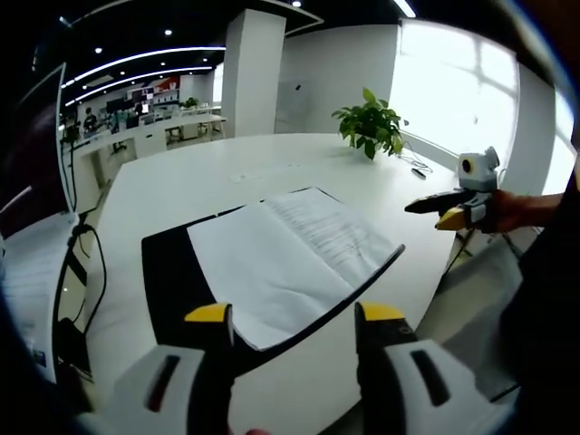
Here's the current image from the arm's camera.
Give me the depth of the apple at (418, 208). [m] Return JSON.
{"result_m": null}
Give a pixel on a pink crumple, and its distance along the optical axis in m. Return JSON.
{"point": null, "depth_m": null}
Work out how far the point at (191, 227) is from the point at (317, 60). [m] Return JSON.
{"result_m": 3.455}
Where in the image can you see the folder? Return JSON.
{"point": [173, 282]}
